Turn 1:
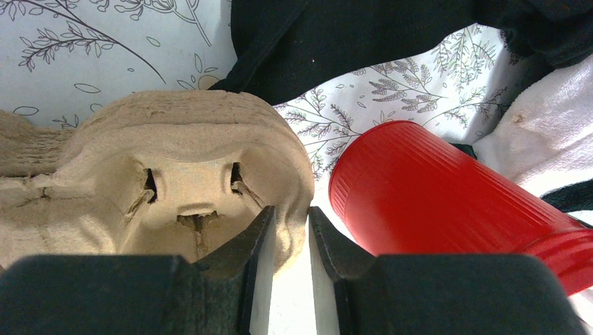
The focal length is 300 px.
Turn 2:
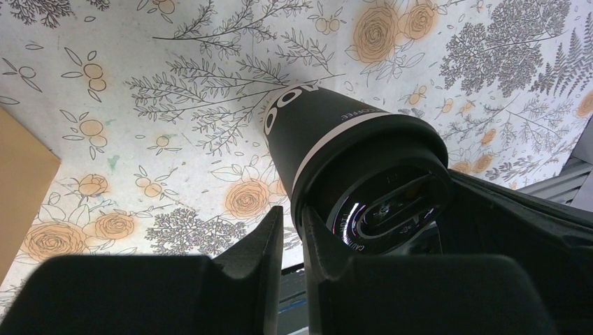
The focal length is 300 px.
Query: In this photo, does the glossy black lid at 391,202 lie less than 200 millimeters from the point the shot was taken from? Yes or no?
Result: Yes.
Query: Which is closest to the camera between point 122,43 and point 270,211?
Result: Point 270,211.
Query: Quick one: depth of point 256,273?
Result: 65 millimeters.
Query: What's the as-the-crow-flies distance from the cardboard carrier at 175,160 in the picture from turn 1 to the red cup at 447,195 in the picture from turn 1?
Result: 141 millimeters.
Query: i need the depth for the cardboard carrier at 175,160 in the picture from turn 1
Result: 115 millimeters.
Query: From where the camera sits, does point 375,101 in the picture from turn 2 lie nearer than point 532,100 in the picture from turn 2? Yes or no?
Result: Yes.
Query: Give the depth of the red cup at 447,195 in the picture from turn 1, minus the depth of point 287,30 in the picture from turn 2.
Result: -42 millimeters.
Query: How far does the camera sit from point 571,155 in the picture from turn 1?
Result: 209 millimeters.
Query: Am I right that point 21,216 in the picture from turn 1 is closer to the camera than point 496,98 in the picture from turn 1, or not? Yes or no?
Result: Yes.
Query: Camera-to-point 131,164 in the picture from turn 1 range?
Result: 138 millimeters.
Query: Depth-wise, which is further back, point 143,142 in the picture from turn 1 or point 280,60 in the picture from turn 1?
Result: Point 280,60 in the picture from turn 1.
